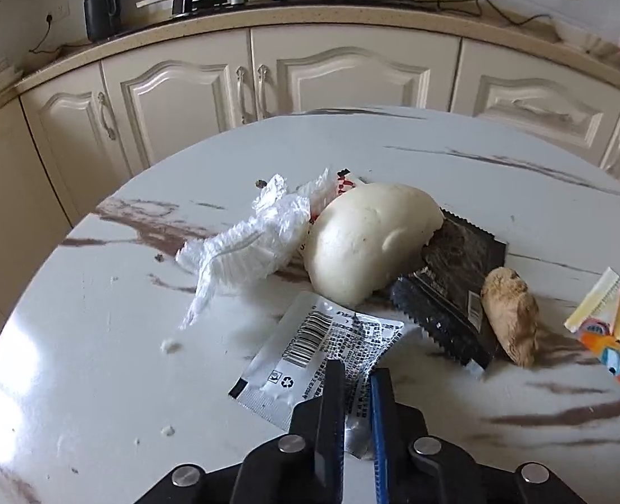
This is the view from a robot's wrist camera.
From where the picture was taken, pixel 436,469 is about 62mm away.
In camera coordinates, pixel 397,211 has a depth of 150mm.
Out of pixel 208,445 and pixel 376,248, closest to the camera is pixel 208,445.
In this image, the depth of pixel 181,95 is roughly 704mm.
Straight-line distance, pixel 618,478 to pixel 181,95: 863mm.
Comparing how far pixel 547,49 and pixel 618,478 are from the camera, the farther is pixel 547,49.
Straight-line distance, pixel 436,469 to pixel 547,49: 742mm.
